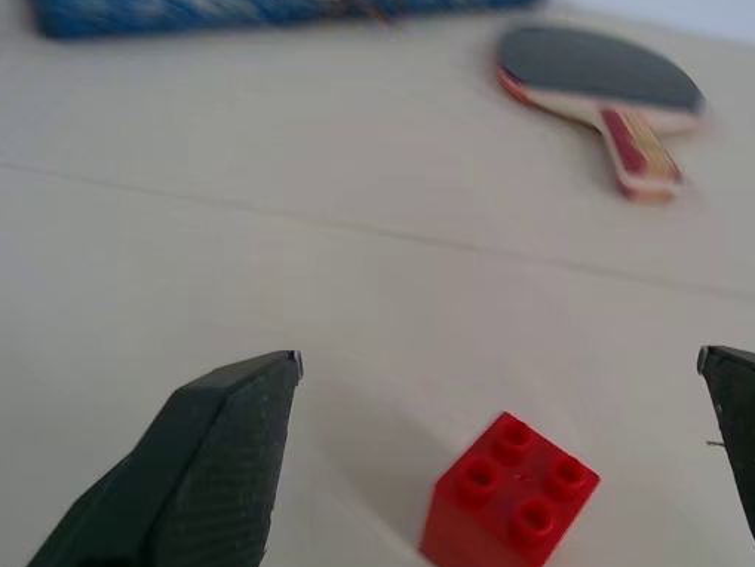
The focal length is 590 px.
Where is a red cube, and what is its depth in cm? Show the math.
Position in the image: (508, 500)
Edges: (444, 475), (553, 550)
Apparent span = √((553 - 444)² + (550 - 475)²) = 132 px
Real span ≈ 3.0 cm
Distance from the camera = focal length × real span / apparent span = 590 × 3.0 / 132 = 13.4 cm
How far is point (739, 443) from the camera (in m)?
0.091
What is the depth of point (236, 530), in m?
0.074
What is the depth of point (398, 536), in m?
0.159
